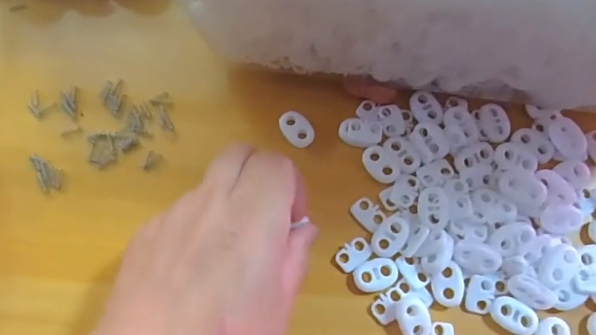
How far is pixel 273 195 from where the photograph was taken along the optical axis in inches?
7.25

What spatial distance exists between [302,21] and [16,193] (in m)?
0.179

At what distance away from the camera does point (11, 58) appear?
27.4 centimetres

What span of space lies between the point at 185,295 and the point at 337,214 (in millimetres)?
107

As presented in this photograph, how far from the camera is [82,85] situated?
10.57 inches

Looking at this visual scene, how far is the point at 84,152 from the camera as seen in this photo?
0.254 metres

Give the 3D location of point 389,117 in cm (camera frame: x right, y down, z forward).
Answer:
(5.1, -2.7, 25.7)

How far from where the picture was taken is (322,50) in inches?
8.95

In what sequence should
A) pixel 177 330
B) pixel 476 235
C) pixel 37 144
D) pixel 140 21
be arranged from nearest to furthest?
1. pixel 177 330
2. pixel 476 235
3. pixel 37 144
4. pixel 140 21

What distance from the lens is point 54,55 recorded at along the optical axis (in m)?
0.277

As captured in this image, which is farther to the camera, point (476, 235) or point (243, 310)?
point (476, 235)

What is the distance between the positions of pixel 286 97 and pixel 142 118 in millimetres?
83

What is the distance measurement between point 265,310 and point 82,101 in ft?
0.562

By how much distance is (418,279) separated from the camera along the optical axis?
0.229 metres

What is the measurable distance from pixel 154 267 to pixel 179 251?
11 millimetres

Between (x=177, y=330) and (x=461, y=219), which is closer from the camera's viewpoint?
(x=177, y=330)

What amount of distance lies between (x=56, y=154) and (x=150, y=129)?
54 millimetres

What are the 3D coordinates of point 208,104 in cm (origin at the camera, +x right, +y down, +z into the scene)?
(-5.2, -3.7, 26.7)

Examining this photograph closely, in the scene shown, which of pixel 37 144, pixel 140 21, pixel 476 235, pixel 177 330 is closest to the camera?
pixel 177 330

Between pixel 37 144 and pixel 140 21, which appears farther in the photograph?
pixel 140 21

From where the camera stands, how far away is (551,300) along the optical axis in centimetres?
22.2

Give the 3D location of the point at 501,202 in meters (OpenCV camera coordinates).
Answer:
(0.103, 0.018, 0.235)

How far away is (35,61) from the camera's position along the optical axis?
275 millimetres
